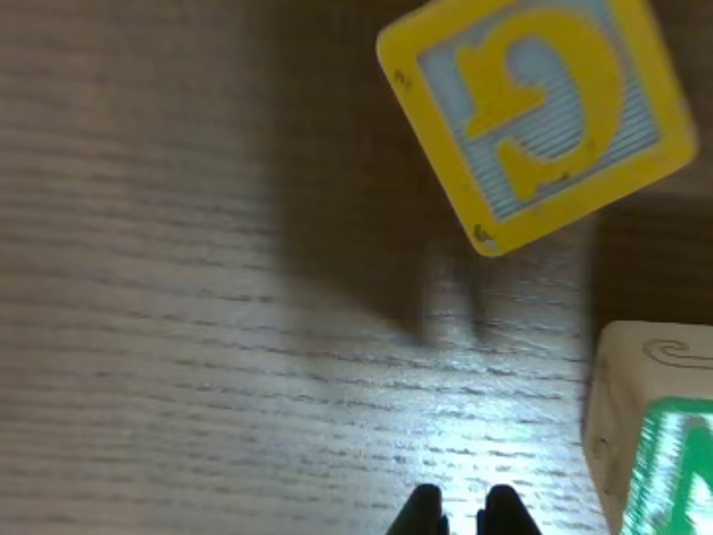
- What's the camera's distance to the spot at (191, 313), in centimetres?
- About 12.2 cm
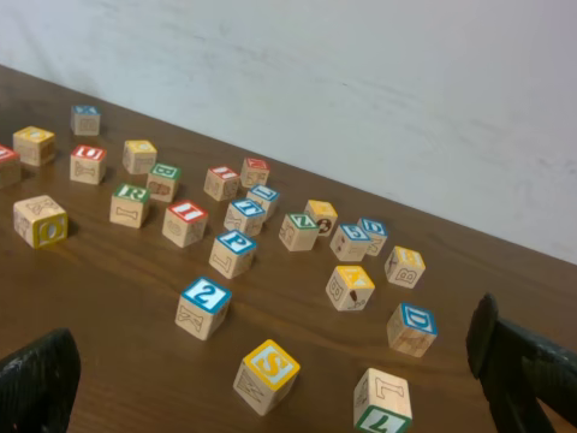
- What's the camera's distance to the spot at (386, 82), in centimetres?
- About 54.4 cm
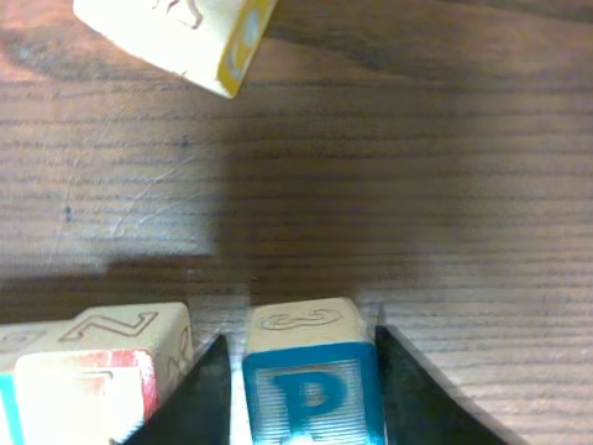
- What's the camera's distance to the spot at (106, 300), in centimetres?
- About 11.4 cm
